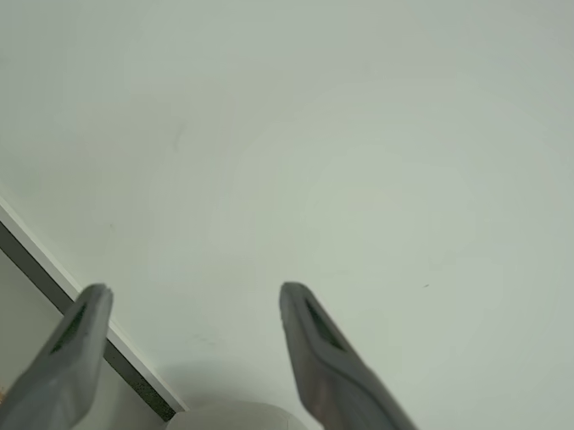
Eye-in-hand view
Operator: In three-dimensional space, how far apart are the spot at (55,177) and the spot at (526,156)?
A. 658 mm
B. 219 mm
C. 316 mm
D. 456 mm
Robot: A.
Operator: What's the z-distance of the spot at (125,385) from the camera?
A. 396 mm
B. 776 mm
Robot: B.
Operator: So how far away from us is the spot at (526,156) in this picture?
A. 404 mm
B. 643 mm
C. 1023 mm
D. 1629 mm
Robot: B.
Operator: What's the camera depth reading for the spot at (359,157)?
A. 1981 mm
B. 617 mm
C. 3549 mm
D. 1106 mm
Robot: B.
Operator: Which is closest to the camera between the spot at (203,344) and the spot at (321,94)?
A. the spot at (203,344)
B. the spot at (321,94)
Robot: B.
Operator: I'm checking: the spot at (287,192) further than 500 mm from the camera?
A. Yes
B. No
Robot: A.
